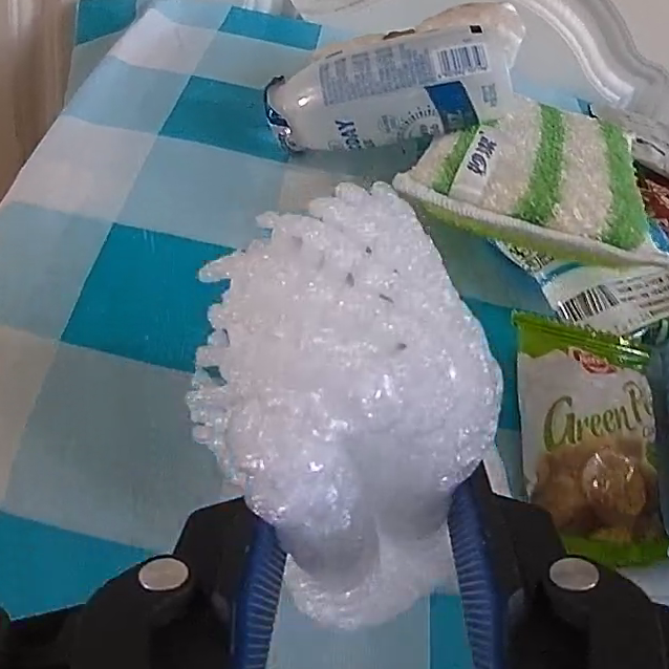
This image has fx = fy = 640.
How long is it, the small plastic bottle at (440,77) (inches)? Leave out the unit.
4.0
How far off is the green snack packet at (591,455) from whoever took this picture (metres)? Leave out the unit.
0.174
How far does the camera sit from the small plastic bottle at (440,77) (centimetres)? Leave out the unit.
23.3
